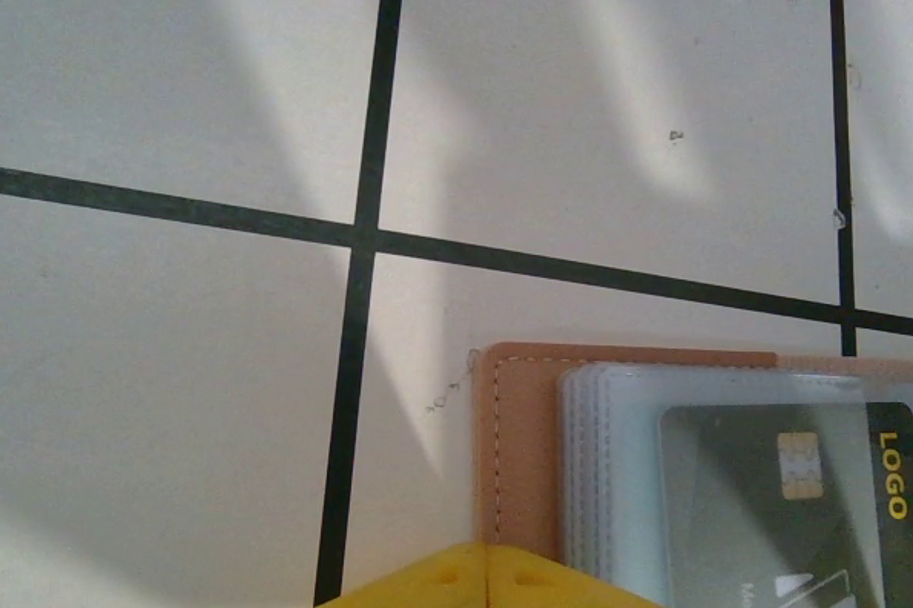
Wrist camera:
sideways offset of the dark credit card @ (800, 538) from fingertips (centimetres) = right by 5
